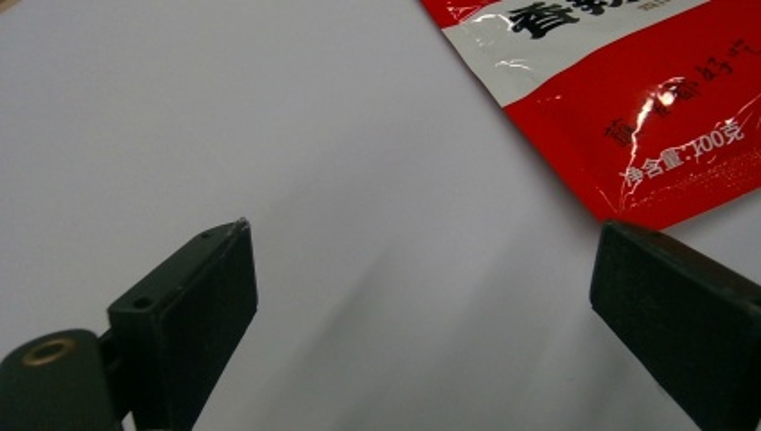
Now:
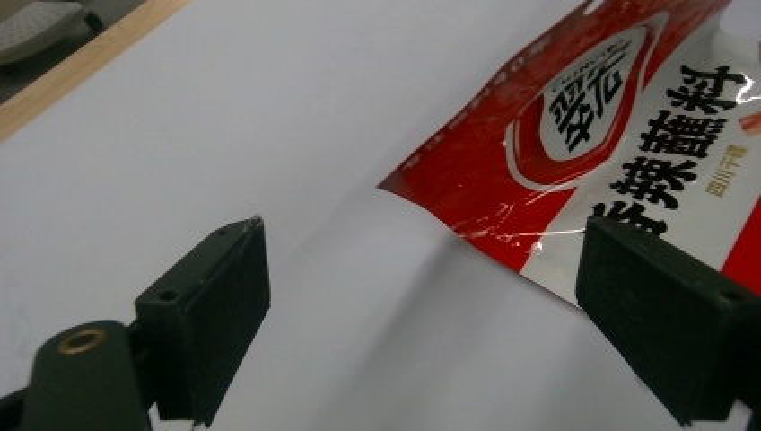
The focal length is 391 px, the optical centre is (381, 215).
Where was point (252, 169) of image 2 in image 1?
[161, 58]
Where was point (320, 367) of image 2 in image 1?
[185, 219]
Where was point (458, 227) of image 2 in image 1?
moved
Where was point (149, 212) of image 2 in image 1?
[61, 101]
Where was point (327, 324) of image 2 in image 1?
[200, 182]
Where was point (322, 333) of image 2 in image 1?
[193, 190]
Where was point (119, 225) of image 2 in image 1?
[31, 113]
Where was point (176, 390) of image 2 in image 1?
on the gripper
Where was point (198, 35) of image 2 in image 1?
out of view
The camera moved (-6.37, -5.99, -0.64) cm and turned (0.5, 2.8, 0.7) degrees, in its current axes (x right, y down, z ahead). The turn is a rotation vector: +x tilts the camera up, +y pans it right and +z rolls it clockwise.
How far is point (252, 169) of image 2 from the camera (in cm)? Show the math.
Same point in image 1: (161, 58)
Lens distortion: small
Without the rotation = (161, 58) rotated by (-0.5, -2.8, -0.7) degrees = (134, 60)
Disparity in x = 134 - 252 = -118 px
Pixels from centre = 134 - 381 = -247 px
Depth = (focal length × move right - pixels from centre × move ahead) / disparity = (391 × (-6.37) - (-247) × (-0.64)) / (-118) = (-2490.67 - 158.08) / (-118) = -2648.75 / (-118) = 22.4 cm
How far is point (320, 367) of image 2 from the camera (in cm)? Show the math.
Same point in image 1: (185, 219)
Lens distortion: small
Without the rotation = (185, 219) rotated by (-0.5, -2.8, -0.7) degrees = (161, 225)
Disparity in x = 161 - 320 = -159 px
Pixels from centre = 161 - 381 = -220 px
Depth = (focal length × move right - pixels from centre × move ahead) / disparity = (391 × (-6.37) - (-220) × (-0.64)) / (-159) = (-2490.67 - 140.8) / (-159) = -2631.47 / (-159) = 16.6 cm
